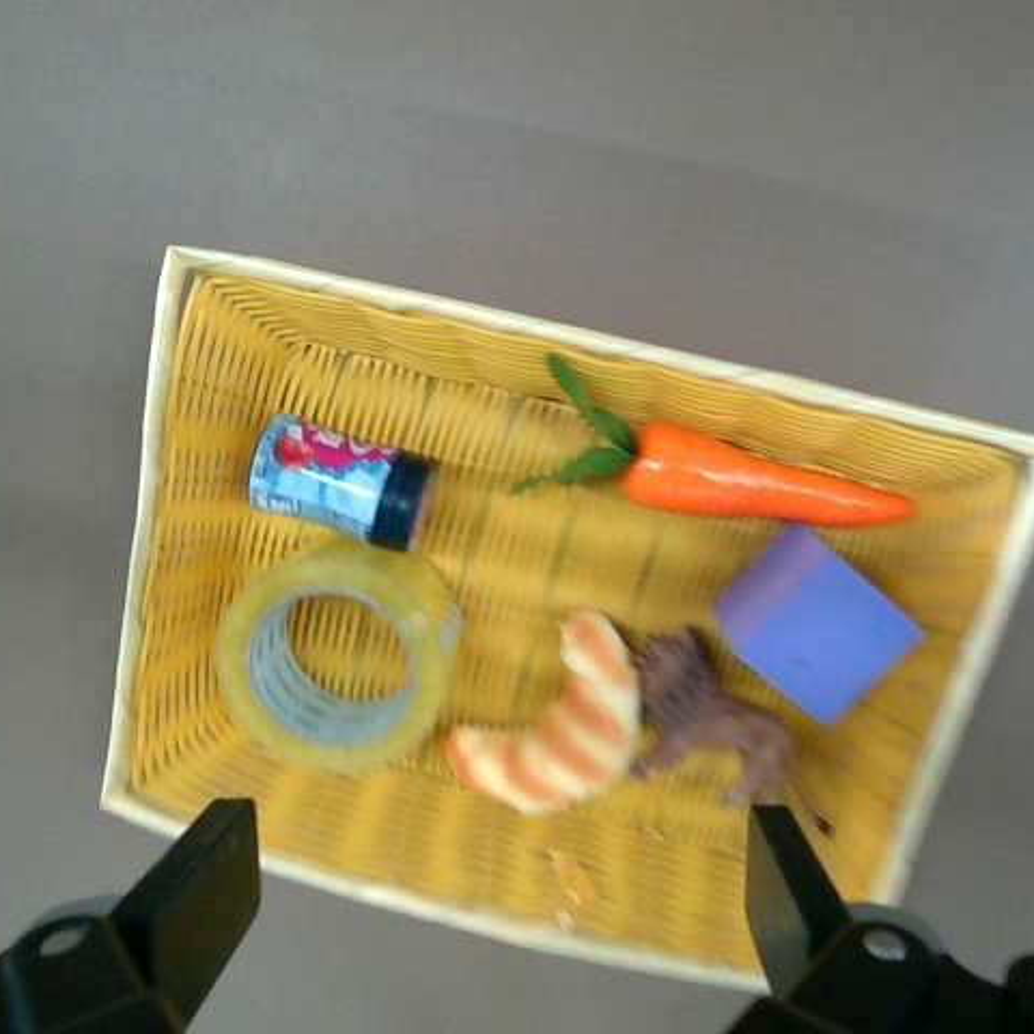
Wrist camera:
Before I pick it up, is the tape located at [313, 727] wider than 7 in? No
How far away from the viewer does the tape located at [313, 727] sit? 16.4 in
